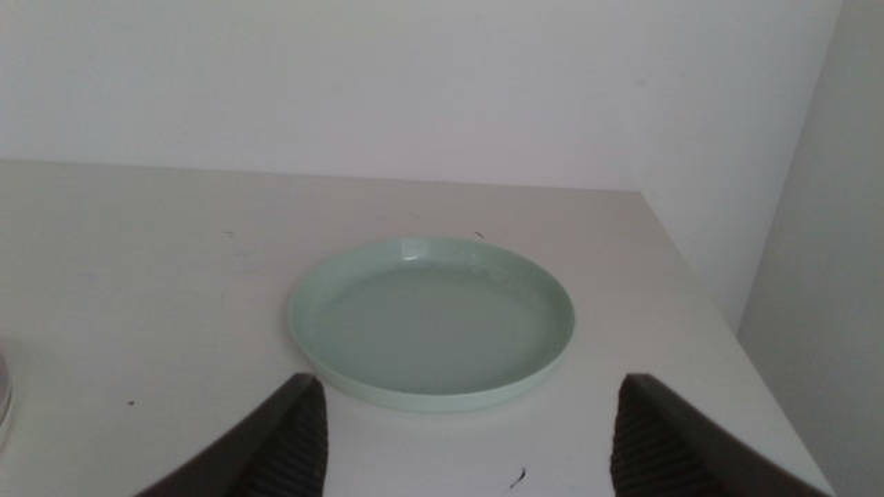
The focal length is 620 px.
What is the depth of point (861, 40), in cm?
53.7
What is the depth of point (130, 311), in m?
0.424
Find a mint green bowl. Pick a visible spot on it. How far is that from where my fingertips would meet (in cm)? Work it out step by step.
Where the fingertips would meet: pixel (477, 413), depth ≈ 11.9 cm
Mint green bowl: pixel (431, 318), depth ≈ 42.8 cm
Forward = object depth - fingertip depth = 42.8 - 11.9 = 30.9 cm
Right of the fingertips ≈ -1.4 cm
Down from the fingertips ≈ 1.7 cm
Distance = √(forward² + right² + down²) = √(30.9² + (-1.4)² + 1.7²) = 31.0 cm
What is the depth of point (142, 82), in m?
0.608
